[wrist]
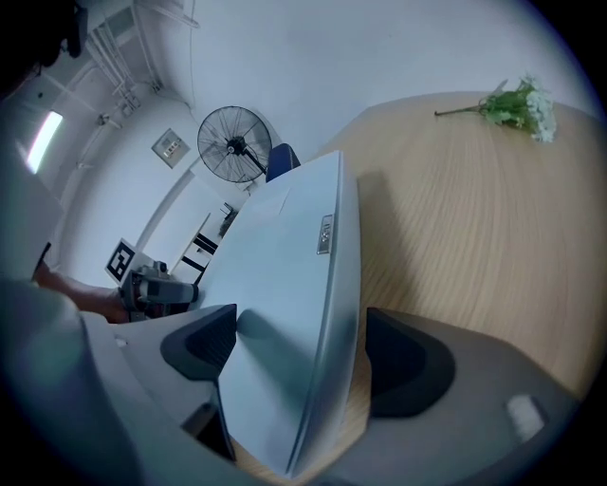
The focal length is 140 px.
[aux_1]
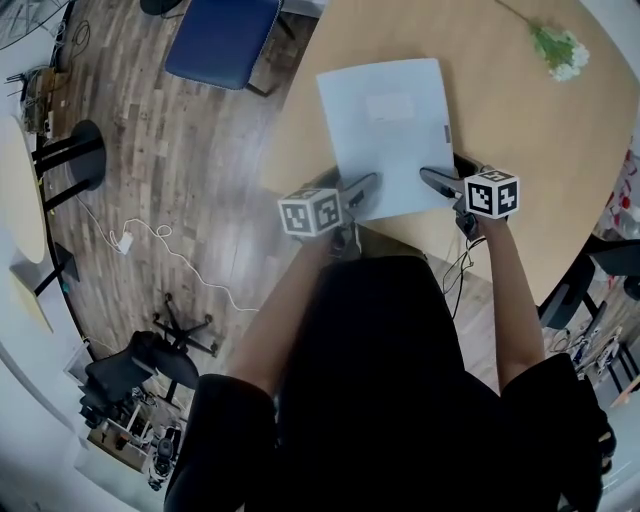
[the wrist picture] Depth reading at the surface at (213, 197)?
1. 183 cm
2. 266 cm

2. 266 cm

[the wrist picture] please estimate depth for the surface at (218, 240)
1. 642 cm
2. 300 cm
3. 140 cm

2. 300 cm

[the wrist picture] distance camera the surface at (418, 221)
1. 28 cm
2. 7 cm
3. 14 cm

3. 14 cm

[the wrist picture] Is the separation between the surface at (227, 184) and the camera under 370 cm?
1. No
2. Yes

2. Yes

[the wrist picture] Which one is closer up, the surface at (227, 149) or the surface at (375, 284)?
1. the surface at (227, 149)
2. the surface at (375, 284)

2. the surface at (375, 284)

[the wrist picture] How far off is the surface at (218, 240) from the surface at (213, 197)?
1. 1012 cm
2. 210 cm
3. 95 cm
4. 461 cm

3. 95 cm

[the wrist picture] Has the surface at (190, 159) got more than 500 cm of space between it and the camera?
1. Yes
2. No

2. No

